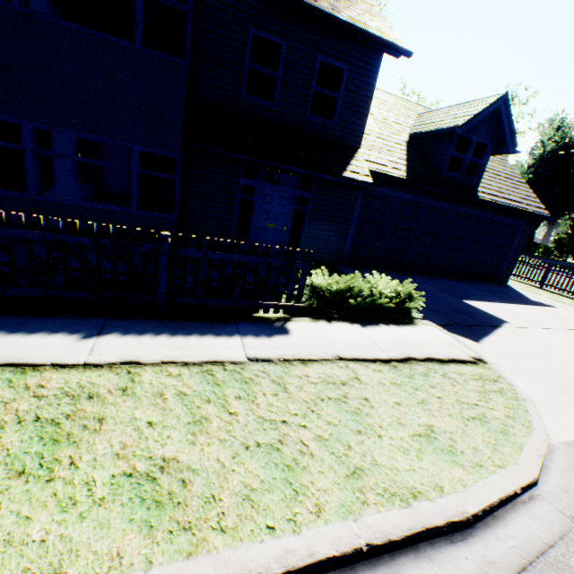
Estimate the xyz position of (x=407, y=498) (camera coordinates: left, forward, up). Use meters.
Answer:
(-0.96, 2.28, -1.67)

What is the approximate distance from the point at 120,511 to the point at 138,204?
7.05 m

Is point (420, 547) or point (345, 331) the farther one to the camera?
point (345, 331)

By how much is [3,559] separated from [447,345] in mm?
5868

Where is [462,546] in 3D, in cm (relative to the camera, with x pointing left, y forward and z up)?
(-130, 212, -192)

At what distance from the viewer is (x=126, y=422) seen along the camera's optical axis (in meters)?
2.43

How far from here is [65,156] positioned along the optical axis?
6.51 meters

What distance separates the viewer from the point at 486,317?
7922 millimetres

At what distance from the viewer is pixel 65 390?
8.65 feet

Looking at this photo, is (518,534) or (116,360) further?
(116,360)

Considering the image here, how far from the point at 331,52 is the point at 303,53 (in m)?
0.87

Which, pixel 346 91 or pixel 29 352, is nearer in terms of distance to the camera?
pixel 29 352

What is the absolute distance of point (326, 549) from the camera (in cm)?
183

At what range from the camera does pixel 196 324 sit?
429 cm

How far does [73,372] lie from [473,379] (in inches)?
203

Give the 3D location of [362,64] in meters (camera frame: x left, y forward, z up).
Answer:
(-2.31, 8.77, 6.81)

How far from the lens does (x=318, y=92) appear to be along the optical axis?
29.8 feet

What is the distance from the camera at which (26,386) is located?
260 centimetres

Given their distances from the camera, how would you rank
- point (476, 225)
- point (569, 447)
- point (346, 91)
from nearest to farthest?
point (569, 447) → point (346, 91) → point (476, 225)

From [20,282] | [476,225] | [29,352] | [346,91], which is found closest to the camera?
[29,352]

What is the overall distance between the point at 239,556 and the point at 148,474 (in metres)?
0.83

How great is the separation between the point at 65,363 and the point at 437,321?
7022 millimetres

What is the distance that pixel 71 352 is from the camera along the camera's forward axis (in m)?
3.15
